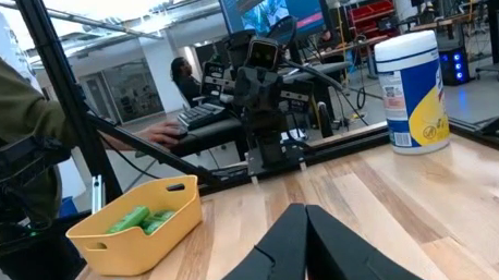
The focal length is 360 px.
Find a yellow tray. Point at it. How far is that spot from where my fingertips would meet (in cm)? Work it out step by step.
Where the fingertips would meet: at (306, 219), depth ~ 10.9 cm
Yellow tray: at (124, 253), depth ~ 49.8 cm
Ahead = object depth - fingertip depth = 49.8 - 10.9 = 38.9 cm
Right of the fingertips ~ -21.9 cm
Down from the fingertips ~ 11.5 cm
Distance = sqrt(ahead**2 + right**2 + down**2) = sqrt(38.9**2 + (-21.9)**2 + 11.5**2) = 46.1 cm
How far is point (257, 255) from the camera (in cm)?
7.1
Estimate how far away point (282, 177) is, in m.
0.75
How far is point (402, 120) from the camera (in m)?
0.65
